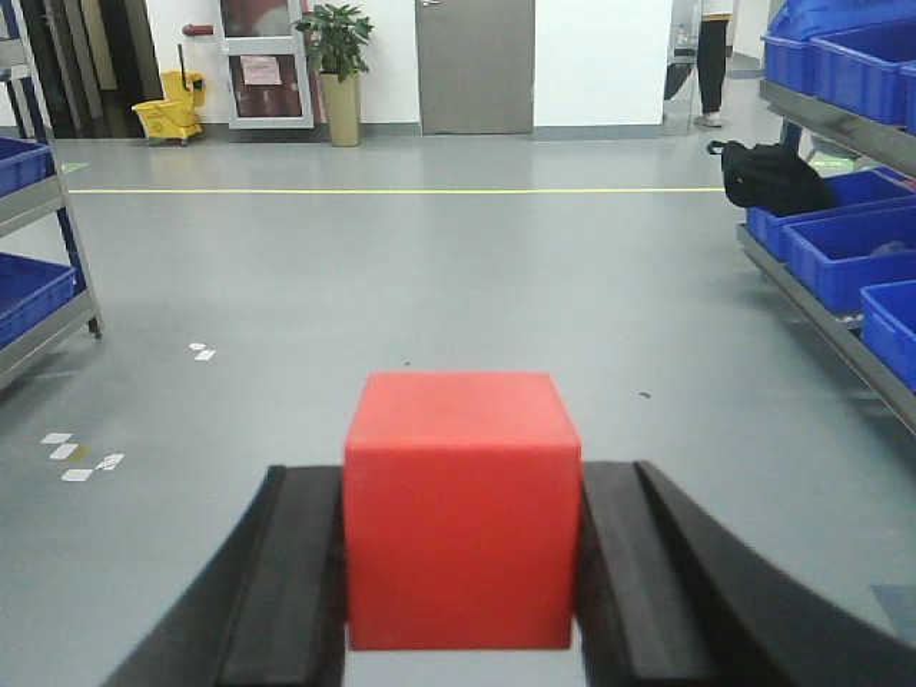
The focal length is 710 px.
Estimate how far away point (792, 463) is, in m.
1.67
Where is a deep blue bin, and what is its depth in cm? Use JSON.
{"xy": [36, 286], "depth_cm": 220.0}
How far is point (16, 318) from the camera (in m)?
1.98
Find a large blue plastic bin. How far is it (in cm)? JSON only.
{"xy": [873, 189], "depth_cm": 236.7}
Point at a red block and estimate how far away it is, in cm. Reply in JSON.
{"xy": [463, 471], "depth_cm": 9.7}
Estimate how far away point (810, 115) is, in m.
2.09
